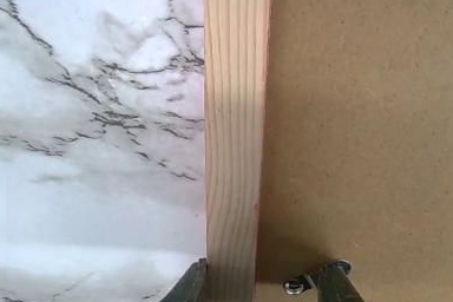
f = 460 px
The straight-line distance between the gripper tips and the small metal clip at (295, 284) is 1.5cm.
